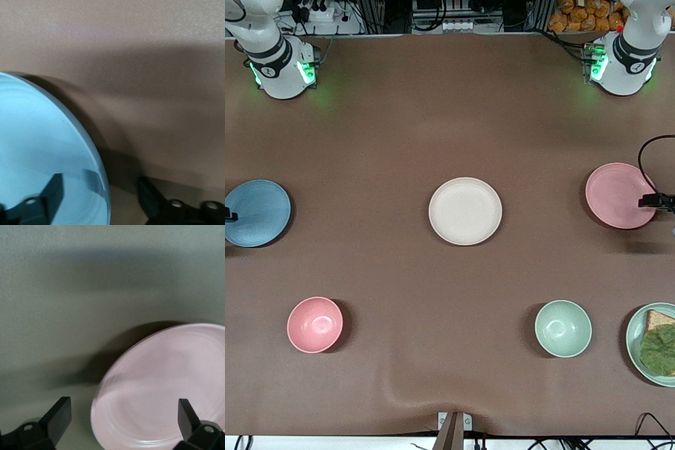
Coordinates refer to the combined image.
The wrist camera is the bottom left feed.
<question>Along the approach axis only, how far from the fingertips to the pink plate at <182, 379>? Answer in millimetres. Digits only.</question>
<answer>58</answer>
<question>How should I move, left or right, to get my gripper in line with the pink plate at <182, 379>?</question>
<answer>right</answer>
